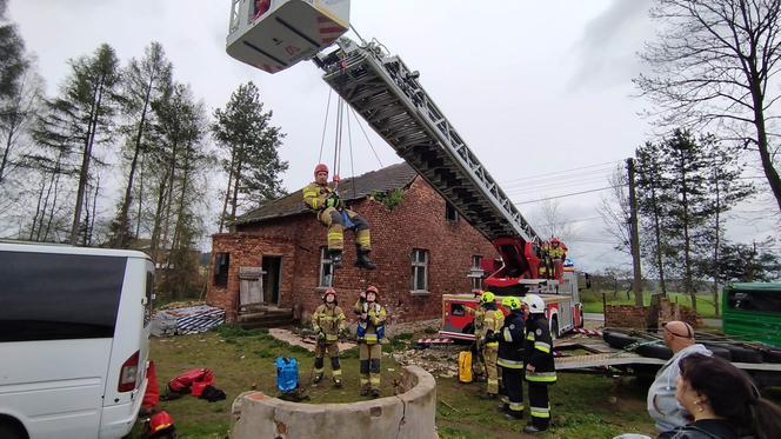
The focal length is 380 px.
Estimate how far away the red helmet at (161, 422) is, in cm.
461.3
